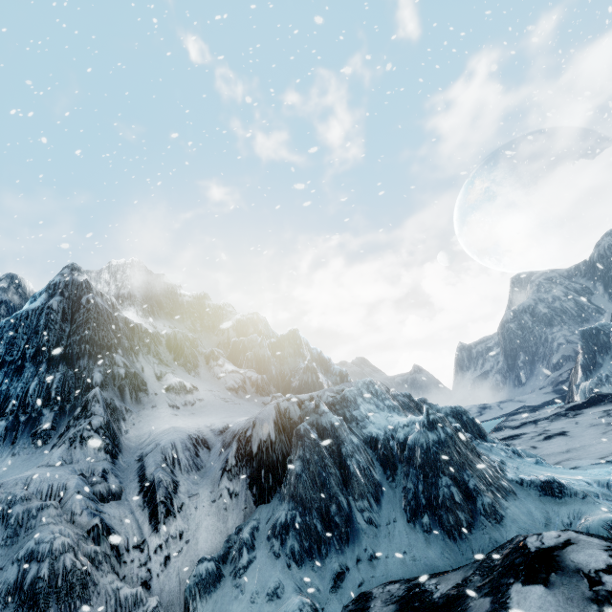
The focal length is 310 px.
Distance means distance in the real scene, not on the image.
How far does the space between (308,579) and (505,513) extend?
4.75 metres

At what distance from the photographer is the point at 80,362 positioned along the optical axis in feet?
57.9

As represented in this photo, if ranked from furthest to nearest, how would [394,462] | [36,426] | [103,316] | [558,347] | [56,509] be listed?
[558,347]
[103,316]
[36,426]
[394,462]
[56,509]

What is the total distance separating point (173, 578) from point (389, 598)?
204 inches

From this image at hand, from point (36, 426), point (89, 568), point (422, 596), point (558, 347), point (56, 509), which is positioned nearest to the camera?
point (422, 596)

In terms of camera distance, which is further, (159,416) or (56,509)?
(159,416)

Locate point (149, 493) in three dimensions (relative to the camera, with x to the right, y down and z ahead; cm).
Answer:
(-454, 546, 889)

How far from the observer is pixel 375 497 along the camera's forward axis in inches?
334

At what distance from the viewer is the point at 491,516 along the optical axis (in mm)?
7000

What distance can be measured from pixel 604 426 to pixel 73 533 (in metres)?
24.3

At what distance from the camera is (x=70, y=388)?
630 inches

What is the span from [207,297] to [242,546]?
113ft

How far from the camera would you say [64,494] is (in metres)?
7.95

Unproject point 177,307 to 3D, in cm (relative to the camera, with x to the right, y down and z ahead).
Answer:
(-1551, 17, 3691)

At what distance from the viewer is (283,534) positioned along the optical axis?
7.88m

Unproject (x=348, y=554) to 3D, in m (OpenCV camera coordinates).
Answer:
(1.02, 5.95, 7.34)

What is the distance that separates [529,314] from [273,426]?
292 ft

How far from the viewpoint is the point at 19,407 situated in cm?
1470

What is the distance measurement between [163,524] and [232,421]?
714cm

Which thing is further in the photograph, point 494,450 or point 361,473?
point 494,450

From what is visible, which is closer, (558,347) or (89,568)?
(89,568)

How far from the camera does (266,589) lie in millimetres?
6766

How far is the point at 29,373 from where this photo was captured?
16.1 metres
